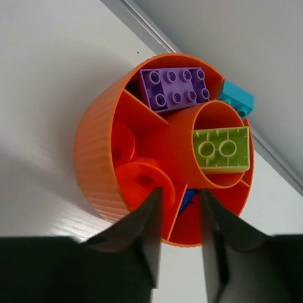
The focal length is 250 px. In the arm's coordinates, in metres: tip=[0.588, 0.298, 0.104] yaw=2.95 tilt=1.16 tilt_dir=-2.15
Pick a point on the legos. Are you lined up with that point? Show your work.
Legos: at (221, 149)
Going straight down, the gripper lands at: (134, 191)
Offset right in the image ≈ 0.046 m
Offset up in the image ≈ 0.030 m
Image right, in the arm's axes = (cos(yaw), sin(yaw)) = (cos(2.95), sin(2.95)) = (-0.982, 0.190)
Image up, in the arm's axes = (-sin(yaw), cos(yaw)) = (-0.190, -0.982)
Move = offset right * image right + offset up * image up = 0.046 * (-0.982, 0.190) + 0.030 * (-0.190, -0.982) = (-0.051, -0.021) m
New position = tip + move = (0.588, 0.298) + (-0.051, -0.021) = (0.537, 0.277) m
Length of the move = sqrt((-0.051)^2 + (-0.021)^2) = 0.055 m
Lined up (within 0.02 m)? 0.055 >= 0.02, so no
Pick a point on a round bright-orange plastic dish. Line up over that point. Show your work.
Round bright-orange plastic dish: at (92, 158)
Going straight down, the gripper lands at: (134, 191)
Offset right in the image ≈ -0.036 m
Offset up in the image ≈ 0.022 m
Image right, in the arm's axes = (cos(yaw), sin(yaw)) = (cos(2.95), sin(2.95)) = (-0.982, 0.190)
Image up, in the arm's axes = (-sin(yaw), cos(yaw)) = (-0.190, -0.982)
Move = offset right * image right + offset up * image up = -0.036 * (-0.982, 0.190) + 0.022 * (-0.190, -0.982) = (0.031, -0.028) m
New position = tip + move = (0.588, 0.298) + (0.031, -0.028) = (0.619, 0.270) m
Length of the move = sqrt(0.031^2 + (-0.028)^2) = 0.042 m
Lined up before moving (within 0.02 m)? 0.042 >= 0.02, so no
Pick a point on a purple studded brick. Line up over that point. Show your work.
Purple studded brick: at (174, 88)
Going straight down, the gripper lands at: (134, 191)
Offset right in the image ≈ 0.015 m
Offset up in the image ≈ 0.077 m
Image right, in the arm's axes = (cos(yaw), sin(yaw)) = (cos(2.95), sin(2.95)) = (-0.982, 0.190)
Image up, in the arm's axes = (-sin(yaw), cos(yaw)) = (-0.190, -0.982)
Move = offset right * image right + offset up * image up = 0.015 * (-0.982, 0.190) + 0.077 * (-0.190, -0.982) = (-0.029, -0.073) m
New position = tip + move = (0.588, 0.298) + (-0.029, -0.073) = (0.559, 0.225) m
Length of the move = sqrt((-0.029)^2 + (-0.073)^2) = 0.079 m
Lined up before moving (within 0.02 m)? 0.079 >= 0.02, so no
